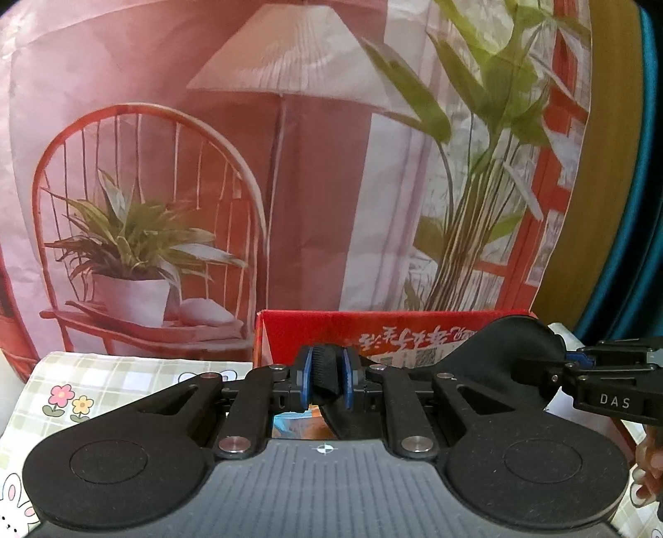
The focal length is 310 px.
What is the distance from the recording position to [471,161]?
36.6 centimetres

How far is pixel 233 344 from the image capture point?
1.549 feet

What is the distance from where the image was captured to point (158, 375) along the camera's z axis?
12.90 inches

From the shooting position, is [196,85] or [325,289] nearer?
[196,85]

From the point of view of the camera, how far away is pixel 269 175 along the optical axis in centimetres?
35.5

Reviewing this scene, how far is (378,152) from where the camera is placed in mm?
354

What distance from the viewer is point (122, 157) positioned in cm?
31.1

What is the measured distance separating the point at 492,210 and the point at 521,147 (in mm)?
111

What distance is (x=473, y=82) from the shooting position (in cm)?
30.9

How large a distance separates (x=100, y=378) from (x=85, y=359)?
0.055m

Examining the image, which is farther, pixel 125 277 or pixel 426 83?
pixel 125 277

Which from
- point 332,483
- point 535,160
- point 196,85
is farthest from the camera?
point 535,160

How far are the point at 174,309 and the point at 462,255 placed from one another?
44.7 cm

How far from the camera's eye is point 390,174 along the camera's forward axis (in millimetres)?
370

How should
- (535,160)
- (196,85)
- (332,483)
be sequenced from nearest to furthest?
1. (332,483)
2. (196,85)
3. (535,160)

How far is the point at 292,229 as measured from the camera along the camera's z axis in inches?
15.51

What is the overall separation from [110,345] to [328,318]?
0.444 metres

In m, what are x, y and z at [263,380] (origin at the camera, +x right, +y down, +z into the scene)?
(-0.019, 0.032, 0.091)

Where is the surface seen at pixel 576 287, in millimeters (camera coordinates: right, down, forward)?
(576, 23, 536)

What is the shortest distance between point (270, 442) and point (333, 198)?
0.347 metres

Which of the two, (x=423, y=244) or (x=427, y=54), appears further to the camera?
(x=423, y=244)

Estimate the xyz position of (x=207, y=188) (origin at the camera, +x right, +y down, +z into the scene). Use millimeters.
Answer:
(-146, -110, 353)

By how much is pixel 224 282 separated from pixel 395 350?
255 millimetres
